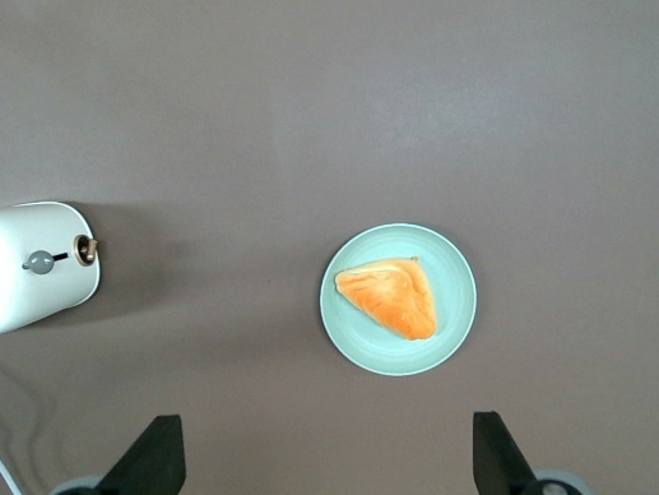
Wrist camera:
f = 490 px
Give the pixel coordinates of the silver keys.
I can't find the silver keys in this picture.

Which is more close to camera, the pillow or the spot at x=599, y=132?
This photo doesn't show any pillow.

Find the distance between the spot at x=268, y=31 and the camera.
About 23.9 inches.

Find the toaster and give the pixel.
x=7, y=297

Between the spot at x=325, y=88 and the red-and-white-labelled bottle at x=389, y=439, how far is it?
No red-and-white-labelled bottle in view, so I can't say.

